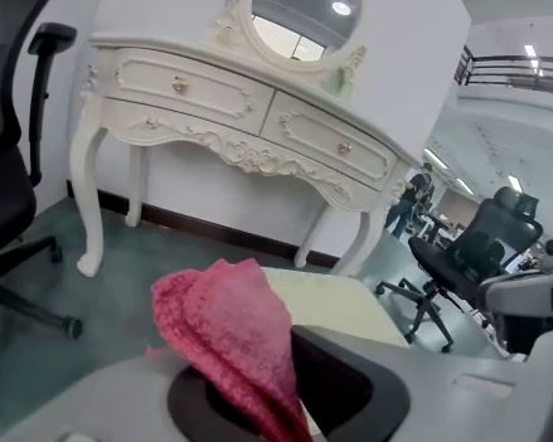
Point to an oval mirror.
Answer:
(306, 9)

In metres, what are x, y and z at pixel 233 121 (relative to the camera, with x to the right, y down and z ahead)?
(-0.102, -0.238, 0.420)

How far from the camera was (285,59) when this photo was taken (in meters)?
0.662

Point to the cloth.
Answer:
[246,362]

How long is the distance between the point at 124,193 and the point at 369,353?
3.933 feet

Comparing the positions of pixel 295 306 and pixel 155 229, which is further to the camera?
pixel 155 229

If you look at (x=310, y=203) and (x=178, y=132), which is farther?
(x=310, y=203)

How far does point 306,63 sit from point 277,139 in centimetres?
53.5

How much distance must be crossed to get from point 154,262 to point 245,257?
1.521 feet

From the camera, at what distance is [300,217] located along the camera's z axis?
105.9cm

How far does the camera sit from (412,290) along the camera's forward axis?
1217mm

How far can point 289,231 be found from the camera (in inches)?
42.99

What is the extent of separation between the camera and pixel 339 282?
1.215 ft

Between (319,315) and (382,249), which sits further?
(382,249)

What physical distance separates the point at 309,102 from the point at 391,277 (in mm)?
1665

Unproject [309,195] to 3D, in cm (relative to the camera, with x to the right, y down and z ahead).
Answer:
(17.6, -13.7, 100.5)

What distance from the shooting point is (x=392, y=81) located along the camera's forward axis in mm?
753

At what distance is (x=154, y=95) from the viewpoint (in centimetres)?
34.2

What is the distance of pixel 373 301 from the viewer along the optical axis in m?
0.350
